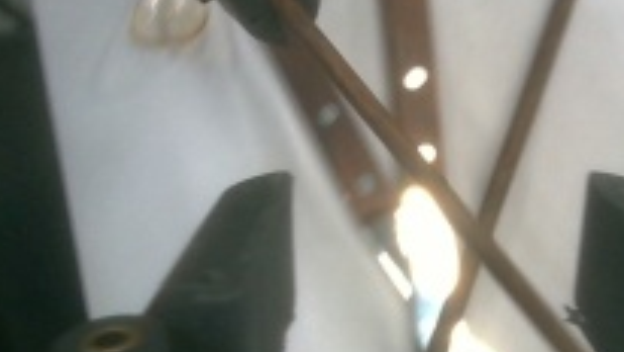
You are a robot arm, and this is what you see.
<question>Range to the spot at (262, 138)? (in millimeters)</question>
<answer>220 millimeters</answer>
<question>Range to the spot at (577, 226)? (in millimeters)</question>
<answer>197 millimeters</answer>
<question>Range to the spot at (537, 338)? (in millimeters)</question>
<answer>186 millimeters</answer>
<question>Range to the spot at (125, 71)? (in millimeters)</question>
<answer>236 millimeters</answer>
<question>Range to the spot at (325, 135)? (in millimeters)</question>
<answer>208 millimeters</answer>
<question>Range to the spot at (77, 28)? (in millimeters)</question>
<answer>245 millimeters</answer>
